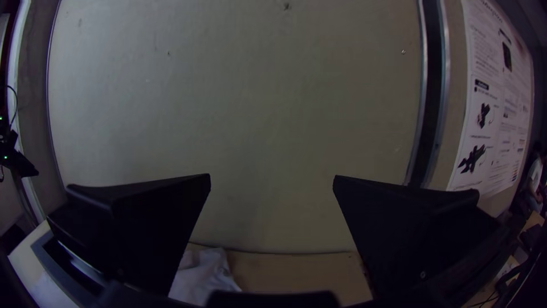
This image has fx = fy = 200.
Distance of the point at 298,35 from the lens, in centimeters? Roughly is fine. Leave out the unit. 40
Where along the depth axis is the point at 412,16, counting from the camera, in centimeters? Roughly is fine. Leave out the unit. 36
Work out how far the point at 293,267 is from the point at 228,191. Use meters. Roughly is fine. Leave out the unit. 0.29
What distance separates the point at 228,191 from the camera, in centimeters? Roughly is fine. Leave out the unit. 48
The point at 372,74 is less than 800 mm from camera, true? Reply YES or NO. YES
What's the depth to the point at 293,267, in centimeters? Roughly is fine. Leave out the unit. 45
